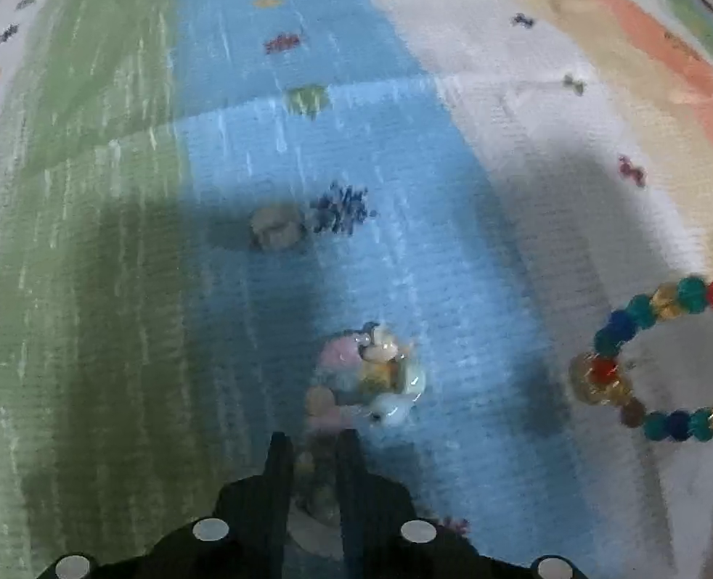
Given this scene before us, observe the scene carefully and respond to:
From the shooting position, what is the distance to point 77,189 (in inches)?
6.07

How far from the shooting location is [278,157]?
0.17 meters

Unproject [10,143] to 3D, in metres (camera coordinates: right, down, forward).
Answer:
(-0.168, -0.080, 0.165)

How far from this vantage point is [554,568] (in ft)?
0.21

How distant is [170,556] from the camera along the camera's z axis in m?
0.06

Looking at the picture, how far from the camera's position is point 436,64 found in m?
0.20

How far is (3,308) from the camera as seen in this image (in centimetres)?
12.7

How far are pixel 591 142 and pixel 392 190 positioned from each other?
109mm

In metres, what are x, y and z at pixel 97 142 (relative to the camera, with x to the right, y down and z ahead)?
(-0.112, -0.069, 0.167)

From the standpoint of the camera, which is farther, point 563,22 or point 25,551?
point 563,22

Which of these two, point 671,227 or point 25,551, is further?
point 671,227

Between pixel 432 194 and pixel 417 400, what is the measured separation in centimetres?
7.7

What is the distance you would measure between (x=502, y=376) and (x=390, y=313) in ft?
0.14

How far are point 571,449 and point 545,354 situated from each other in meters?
0.03

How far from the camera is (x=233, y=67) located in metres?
0.19

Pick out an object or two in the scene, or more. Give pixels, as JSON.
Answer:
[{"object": "pastel bead bracelet", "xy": [367, 379]}]

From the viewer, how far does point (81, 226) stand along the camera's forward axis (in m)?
0.15

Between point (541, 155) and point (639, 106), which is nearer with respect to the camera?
point (541, 155)
